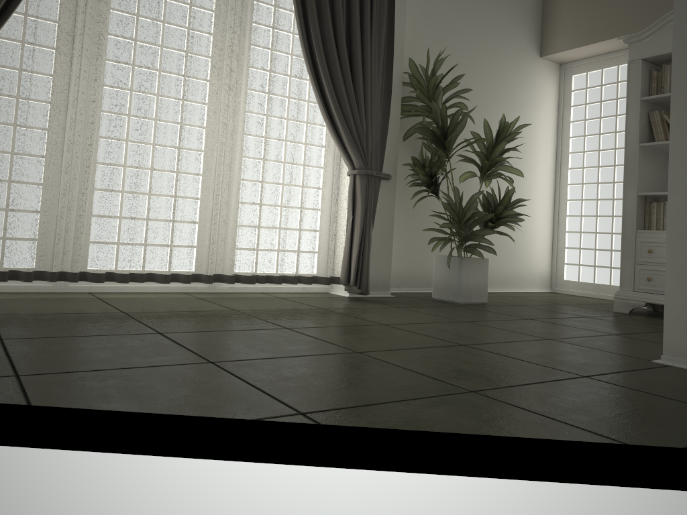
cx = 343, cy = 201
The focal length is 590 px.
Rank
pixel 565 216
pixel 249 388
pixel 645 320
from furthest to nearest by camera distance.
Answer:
pixel 565 216 → pixel 645 320 → pixel 249 388

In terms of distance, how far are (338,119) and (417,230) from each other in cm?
161

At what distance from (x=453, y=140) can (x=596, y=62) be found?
2.52 metres

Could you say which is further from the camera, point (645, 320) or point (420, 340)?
point (645, 320)

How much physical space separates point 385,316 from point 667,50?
10.1 ft

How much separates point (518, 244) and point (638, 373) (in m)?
3.87

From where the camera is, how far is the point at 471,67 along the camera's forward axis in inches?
227

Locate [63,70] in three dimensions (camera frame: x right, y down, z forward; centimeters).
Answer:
(-162, -76, 343)

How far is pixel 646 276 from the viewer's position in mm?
4531

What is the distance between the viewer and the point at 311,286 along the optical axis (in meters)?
4.66

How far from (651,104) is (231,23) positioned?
3367 millimetres

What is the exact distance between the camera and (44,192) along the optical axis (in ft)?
11.1

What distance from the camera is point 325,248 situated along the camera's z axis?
4351 mm

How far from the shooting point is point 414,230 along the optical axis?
5327 millimetres

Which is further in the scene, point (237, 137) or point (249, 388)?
point (237, 137)

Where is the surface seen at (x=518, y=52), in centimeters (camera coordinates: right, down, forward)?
(182, -155, 615)

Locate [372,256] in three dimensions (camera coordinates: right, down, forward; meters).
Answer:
(0.23, 0.43, 4.69)

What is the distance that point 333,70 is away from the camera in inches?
165

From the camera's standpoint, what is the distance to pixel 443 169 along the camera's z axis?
16.5ft

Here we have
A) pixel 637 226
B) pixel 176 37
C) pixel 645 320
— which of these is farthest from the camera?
pixel 637 226

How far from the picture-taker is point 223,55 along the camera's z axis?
3.97m

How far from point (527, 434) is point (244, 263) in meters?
2.78

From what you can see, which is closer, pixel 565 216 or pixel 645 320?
pixel 645 320
